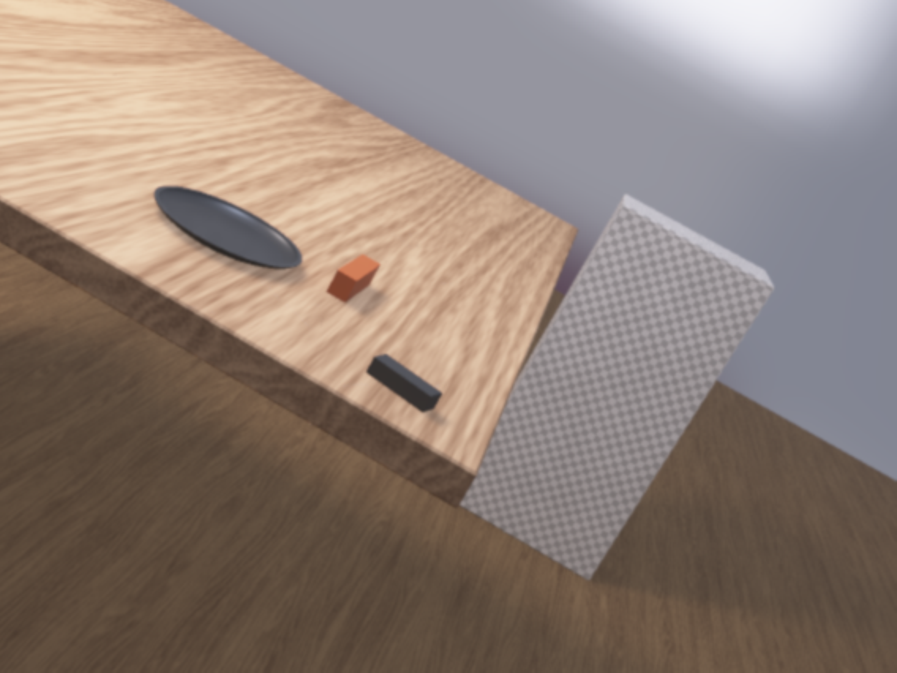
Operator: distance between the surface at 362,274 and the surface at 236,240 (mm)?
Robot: 108
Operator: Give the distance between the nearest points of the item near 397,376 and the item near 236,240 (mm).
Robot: 132
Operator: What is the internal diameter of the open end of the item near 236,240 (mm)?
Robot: 125
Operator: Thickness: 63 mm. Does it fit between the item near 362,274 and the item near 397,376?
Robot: yes
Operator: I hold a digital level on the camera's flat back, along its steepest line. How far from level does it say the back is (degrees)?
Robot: 74
